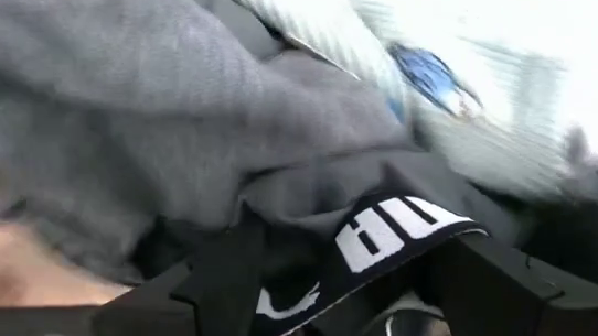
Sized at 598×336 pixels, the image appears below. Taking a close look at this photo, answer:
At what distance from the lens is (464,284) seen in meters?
0.079

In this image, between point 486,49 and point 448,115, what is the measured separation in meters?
0.053

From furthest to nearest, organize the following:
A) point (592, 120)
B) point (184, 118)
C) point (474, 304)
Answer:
point (592, 120) → point (184, 118) → point (474, 304)

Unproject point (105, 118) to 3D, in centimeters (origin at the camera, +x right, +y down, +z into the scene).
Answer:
(-5.0, -1.3, 9.4)

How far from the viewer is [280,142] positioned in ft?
0.343

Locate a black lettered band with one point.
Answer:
(391, 236)

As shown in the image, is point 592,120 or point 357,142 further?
point 592,120

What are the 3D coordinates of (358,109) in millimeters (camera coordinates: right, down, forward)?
(20, -20, 119)

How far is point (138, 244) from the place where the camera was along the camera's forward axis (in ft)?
0.339

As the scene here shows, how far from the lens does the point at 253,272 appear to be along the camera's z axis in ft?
0.290

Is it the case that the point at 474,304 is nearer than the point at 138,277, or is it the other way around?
the point at 474,304

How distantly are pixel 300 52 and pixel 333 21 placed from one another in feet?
0.077

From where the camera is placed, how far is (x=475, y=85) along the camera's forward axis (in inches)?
6.40

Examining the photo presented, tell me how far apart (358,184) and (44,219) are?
8.8 centimetres

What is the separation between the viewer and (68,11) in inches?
3.59

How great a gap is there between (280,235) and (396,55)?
4.33 inches

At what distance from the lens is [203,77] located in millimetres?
95

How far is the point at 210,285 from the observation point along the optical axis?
0.064m
